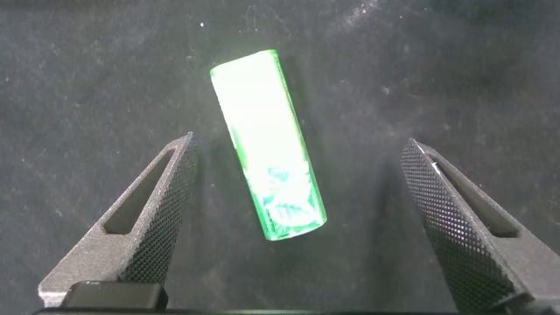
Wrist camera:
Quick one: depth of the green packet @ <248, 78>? 114 mm
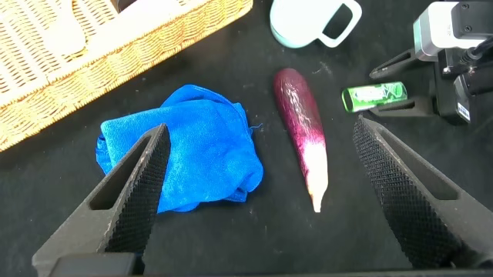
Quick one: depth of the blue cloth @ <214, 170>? 245 mm
